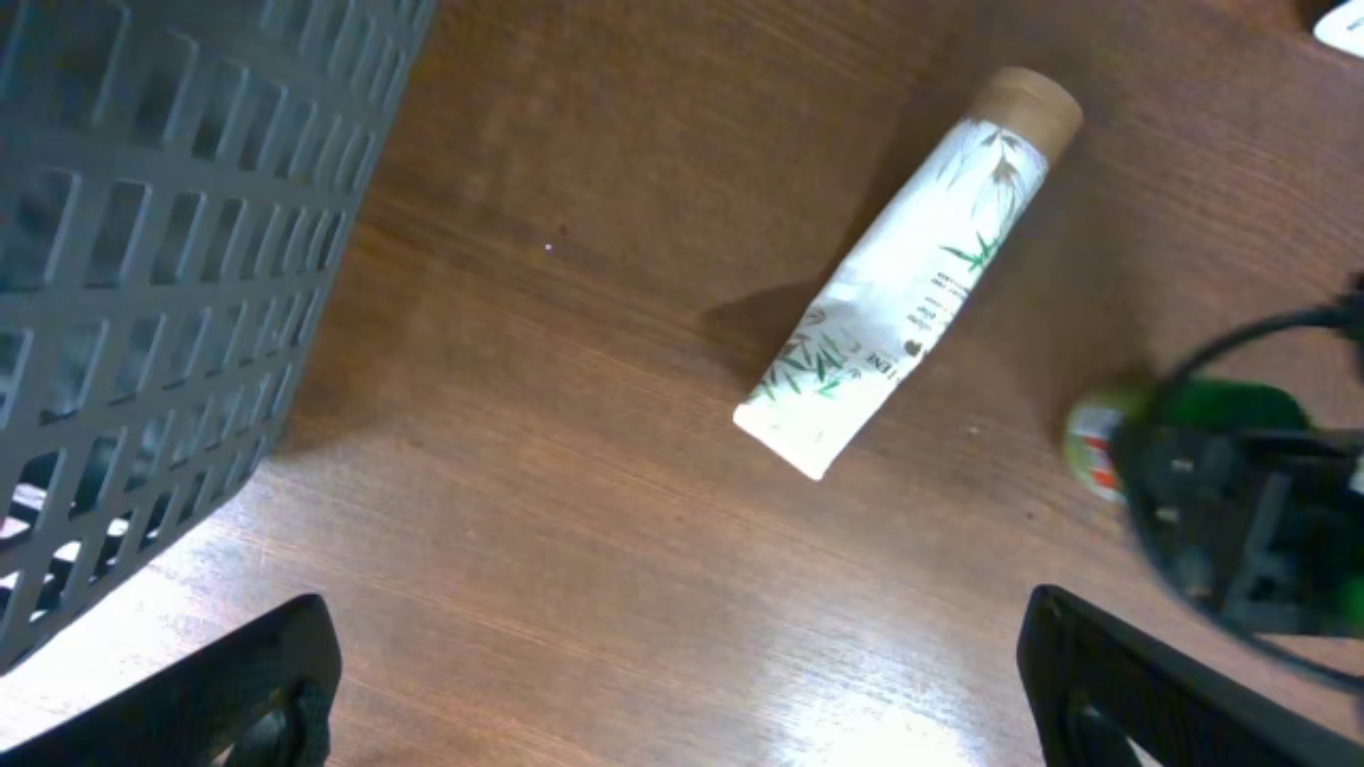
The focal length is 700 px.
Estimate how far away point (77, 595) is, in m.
0.214
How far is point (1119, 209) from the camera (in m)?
0.359
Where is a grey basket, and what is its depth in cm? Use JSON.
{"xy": [197, 113], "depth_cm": 17.8}
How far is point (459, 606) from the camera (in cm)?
38.0
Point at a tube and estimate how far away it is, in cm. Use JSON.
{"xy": [883, 309], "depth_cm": 33.6}
